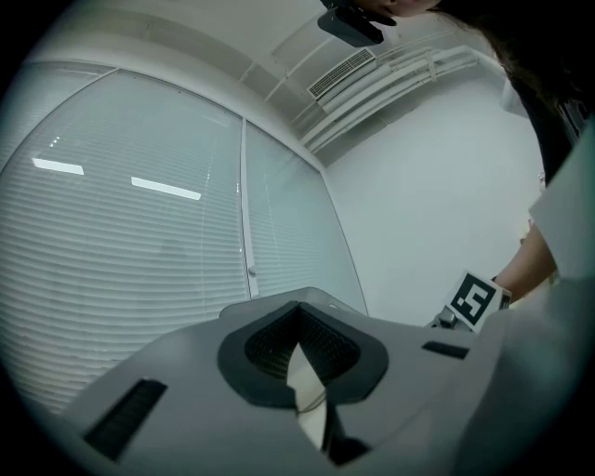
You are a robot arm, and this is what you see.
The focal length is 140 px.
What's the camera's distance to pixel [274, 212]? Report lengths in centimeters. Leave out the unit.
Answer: 77.4
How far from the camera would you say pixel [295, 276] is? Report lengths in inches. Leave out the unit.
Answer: 27.3
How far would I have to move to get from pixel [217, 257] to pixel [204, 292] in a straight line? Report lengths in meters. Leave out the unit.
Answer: 0.131
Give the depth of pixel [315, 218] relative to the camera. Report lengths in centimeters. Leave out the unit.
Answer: 108.2
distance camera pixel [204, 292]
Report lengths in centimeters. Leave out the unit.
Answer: 38.1
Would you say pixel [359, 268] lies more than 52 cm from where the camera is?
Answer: yes
